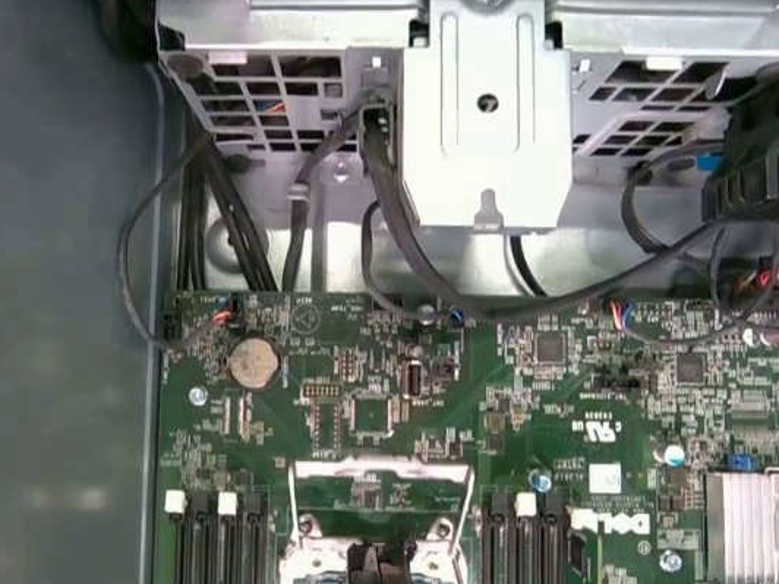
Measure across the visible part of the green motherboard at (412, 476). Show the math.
Physical size ≈ 23.0 cm
Endpoints: (158, 466), (709, 489)
Size in the image = √((709 − 158)² + (489 − 466)²) = 551 px
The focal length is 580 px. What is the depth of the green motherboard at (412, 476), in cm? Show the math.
Distance = focal length × physical size / size in the image = 580 × 23.0 / 551 = 24.2 cm
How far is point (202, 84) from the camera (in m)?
0.196
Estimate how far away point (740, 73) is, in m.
0.181
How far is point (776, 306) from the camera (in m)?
0.237
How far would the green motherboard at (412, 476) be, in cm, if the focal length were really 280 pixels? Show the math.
Distance = focal length × physical size / size in the image = 280 × 23.0 / 551 = 11.7 cm
